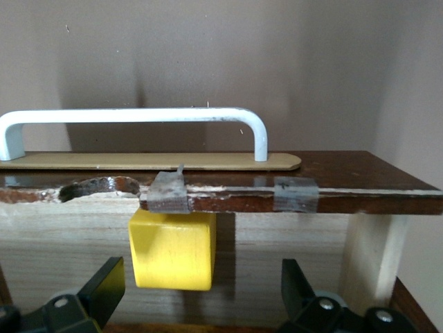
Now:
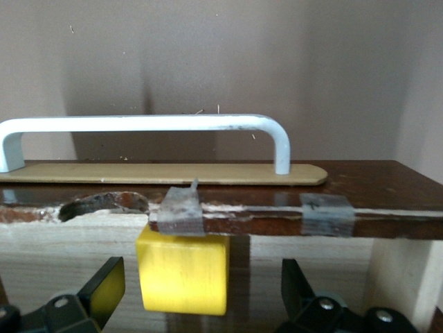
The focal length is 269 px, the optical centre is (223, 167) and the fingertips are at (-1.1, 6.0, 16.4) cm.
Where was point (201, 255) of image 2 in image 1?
[187, 235]
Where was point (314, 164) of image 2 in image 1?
[291, 153]
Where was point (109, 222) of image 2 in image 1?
[103, 209]
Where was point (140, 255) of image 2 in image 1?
[132, 235]
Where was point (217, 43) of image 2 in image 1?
[206, 42]
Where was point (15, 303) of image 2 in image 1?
[14, 291]
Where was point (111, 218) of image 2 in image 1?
[105, 205]
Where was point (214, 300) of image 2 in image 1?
[200, 276]
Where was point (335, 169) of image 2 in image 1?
[310, 158]
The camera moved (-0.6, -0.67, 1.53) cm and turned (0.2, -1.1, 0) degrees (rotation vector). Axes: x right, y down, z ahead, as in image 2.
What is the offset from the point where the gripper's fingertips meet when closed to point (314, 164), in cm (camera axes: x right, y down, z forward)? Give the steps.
In image 1: (291, 153)
Lens distortion: small
With the camera's turn undone = (291, 153) rotated by (-0.2, 1.1, 0) degrees = (297, 154)
Shift in x = 297 - 314 = -17 px
Pixels from centre = 297 - 223 = 74 px
Depth = (focal length * move right - pixels from centre * move ahead) / shift = (269 * (-0.6) - 74 * 1.53) / (-17) = (-161.4 - 113.22) / (-17) = -274.62 / (-17) = 16.2 cm
Right of the camera = (x - centre x) * depth / focal length = (314 - 223) * 16.2 / 269 = 5.5 cm
Down from the camera = (y - centre y) * depth / focal length = (164 - 167) * 16.2 / 269 = -0.2 cm
From the fingertips = (right, down, depth) - fingertips = (5.5, -0.2, 16.2) - (-1.1, 6.0, 16.4) = (6.6, -6.2, -0.2) cm
Would closing now pinch that exact spot? no
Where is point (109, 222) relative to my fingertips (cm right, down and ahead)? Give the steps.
In image 1: (103, 209)
Lens distortion: small
With the camera's turn undone = (103, 209) rotated by (-0.2, 1.1, 0) degrees = (109, 210)
Shift in y = 210 - 222 = -12 px
Pixels from centre = 210 - 167 = 43 px
Depth = (focal length * move down - pixels from centre * move ahead) / shift = (269 * (-0.67) - 43 * 1.53) / (-12) = (-180.23 - 65.79) / (-12) = -246.02 / (-12) = 20.5 cm
Right of the camera = (x - centre x) * depth / focal length = (109 - 223) * 20.5 / 269 = -8.7 cm
Down from the camera = (y - centre y) * depth / focal length = (222 - 167) * 20.5 / 269 = 4.2 cm
From the fingertips = (right, down, depth) - fingertips = (-8.7, 4.2, 20.5) - (-1.1, 6.0, 16.4) = (-7.6, -1.8, 4.1) cm
Would closing now pinch that exact spot? no
